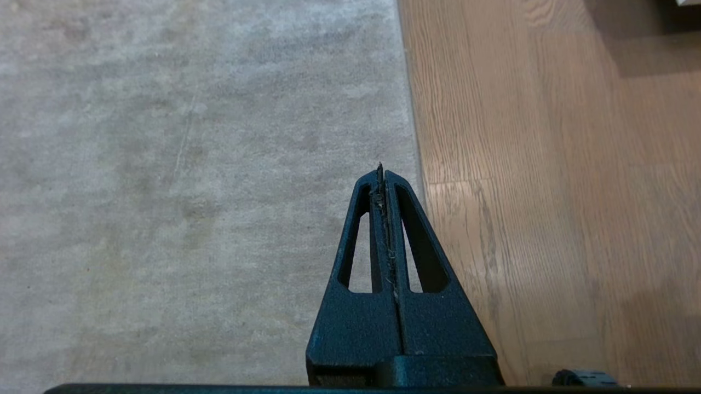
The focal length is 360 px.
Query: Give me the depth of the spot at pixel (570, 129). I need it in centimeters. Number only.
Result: 69.7
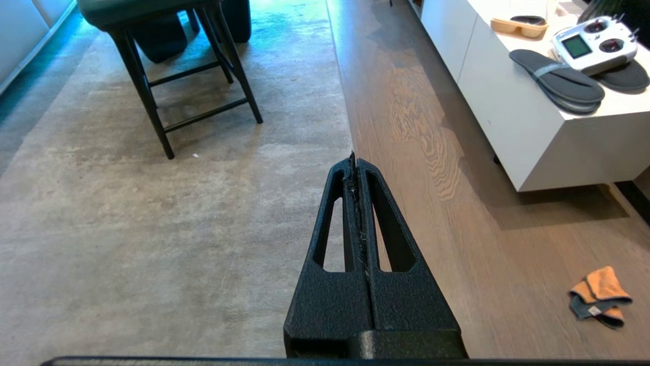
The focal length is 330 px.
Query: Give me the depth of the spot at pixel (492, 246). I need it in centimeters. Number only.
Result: 104.5
